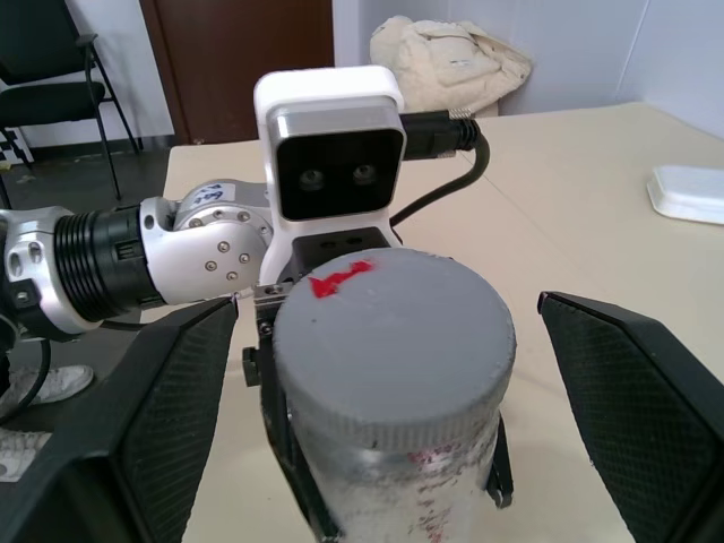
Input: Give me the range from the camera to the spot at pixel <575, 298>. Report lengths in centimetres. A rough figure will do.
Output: 9 cm
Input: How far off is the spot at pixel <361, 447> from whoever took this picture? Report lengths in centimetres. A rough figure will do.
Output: 7 cm
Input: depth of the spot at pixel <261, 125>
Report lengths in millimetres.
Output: 135 mm
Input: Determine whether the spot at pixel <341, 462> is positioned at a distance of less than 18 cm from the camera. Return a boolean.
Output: True
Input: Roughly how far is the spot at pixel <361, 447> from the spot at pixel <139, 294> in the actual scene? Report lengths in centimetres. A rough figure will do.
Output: 18 cm
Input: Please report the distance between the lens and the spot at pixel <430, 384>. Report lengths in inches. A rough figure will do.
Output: 3 in
